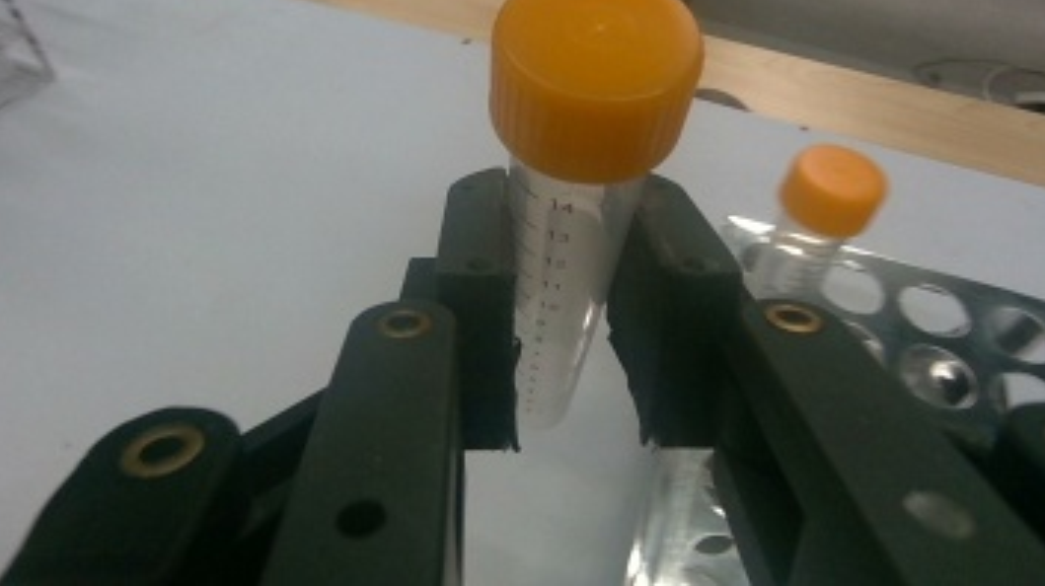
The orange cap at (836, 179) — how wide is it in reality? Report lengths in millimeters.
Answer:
19 mm
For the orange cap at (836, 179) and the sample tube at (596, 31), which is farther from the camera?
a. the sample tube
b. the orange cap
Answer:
b
